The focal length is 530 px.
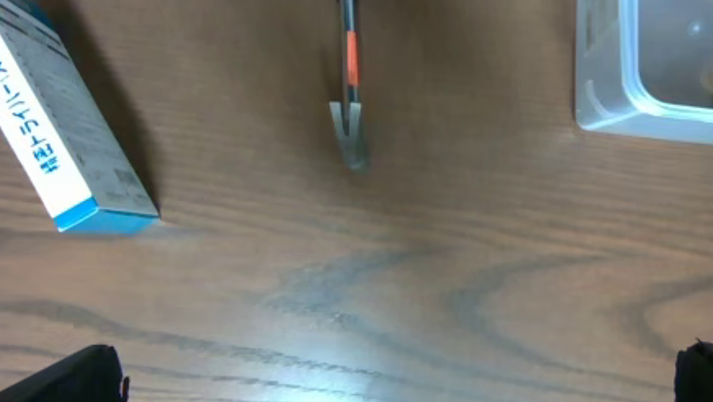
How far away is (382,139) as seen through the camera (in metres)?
0.337

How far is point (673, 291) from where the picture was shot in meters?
0.324

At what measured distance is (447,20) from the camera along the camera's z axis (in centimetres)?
34.2

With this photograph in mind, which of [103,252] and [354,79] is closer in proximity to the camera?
[354,79]

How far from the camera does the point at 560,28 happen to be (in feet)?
1.116

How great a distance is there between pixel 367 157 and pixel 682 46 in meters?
0.230

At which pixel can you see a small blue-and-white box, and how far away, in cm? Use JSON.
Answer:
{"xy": [38, 93], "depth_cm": 26.9}

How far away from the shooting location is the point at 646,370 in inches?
12.61

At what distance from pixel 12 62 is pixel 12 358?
173mm

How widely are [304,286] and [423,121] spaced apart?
12.7cm

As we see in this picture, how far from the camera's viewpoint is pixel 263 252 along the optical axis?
13.09 inches

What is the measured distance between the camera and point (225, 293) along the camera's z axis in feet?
1.086

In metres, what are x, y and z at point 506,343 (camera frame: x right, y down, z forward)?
(0.094, 0.089, 0.324)

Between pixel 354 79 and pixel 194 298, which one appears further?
pixel 194 298

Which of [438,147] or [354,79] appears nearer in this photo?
[354,79]

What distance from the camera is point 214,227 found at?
0.334 metres

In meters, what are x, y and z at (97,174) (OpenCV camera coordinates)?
(-0.129, -0.014, 0.280)

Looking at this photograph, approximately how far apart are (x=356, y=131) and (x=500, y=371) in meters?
0.172

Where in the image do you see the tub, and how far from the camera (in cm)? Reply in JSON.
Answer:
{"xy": [606, 51], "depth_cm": 26.4}
